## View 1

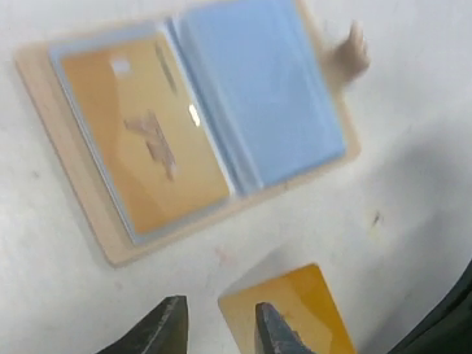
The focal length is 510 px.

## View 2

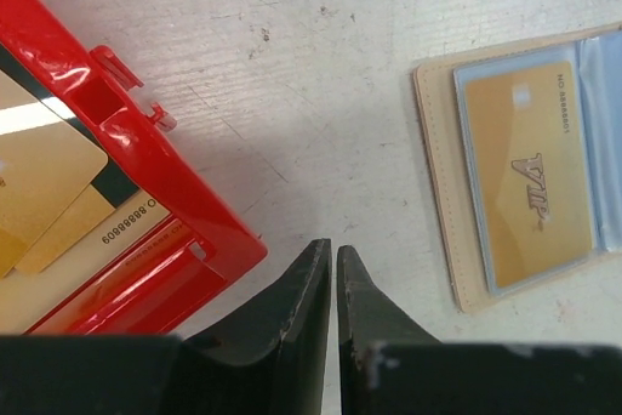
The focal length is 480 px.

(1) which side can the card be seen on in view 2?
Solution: right
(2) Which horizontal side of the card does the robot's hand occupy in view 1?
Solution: right
